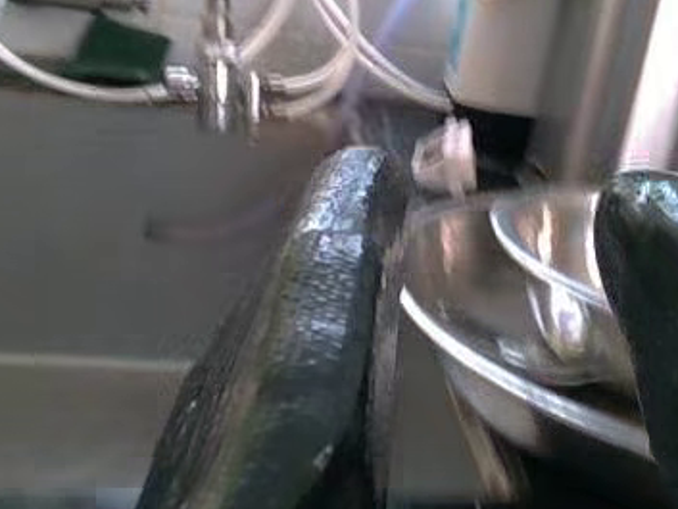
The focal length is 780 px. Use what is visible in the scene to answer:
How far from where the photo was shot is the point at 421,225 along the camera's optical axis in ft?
0.902

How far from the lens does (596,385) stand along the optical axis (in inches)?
8.85

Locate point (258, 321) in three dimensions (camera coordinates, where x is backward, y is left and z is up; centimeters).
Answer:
(-6.5, 0.7, -0.5)

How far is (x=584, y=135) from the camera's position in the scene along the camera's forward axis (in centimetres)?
40.3

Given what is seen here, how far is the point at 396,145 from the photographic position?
1.601 ft

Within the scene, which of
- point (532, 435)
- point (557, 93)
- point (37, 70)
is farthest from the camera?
point (37, 70)

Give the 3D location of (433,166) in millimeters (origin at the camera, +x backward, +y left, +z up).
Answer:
(-421, -52, 49)

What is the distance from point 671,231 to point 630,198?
0.011 meters

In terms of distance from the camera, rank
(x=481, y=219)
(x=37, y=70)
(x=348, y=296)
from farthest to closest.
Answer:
(x=37, y=70)
(x=481, y=219)
(x=348, y=296)

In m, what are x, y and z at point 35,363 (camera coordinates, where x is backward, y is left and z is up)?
(-0.629, 0.235, -0.083)

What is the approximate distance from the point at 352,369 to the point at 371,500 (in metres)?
0.012

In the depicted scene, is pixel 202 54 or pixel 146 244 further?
pixel 146 244

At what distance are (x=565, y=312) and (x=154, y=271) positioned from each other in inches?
16.98

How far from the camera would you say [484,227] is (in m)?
0.285

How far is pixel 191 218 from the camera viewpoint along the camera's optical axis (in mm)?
592

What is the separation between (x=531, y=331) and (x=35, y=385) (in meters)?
0.475

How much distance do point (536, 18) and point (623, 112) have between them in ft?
0.378

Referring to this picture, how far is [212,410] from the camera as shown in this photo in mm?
61

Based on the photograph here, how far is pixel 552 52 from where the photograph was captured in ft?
1.482

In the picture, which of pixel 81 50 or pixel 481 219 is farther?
pixel 81 50

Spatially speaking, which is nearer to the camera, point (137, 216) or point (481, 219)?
point (481, 219)

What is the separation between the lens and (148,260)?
1.979 feet

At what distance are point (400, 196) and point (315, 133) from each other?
0.485 meters
